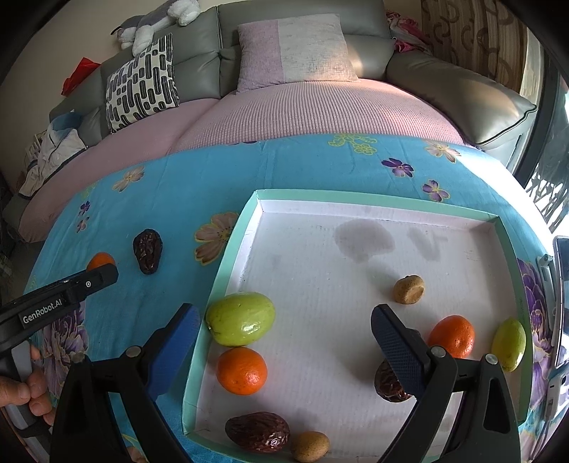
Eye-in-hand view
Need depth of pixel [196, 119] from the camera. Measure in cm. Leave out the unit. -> 61.7
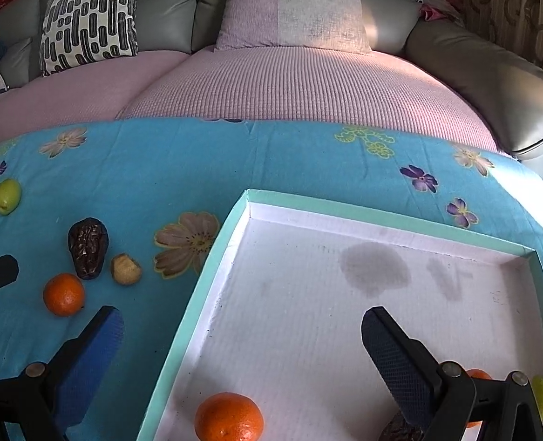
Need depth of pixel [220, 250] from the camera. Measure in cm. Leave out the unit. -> 19.3
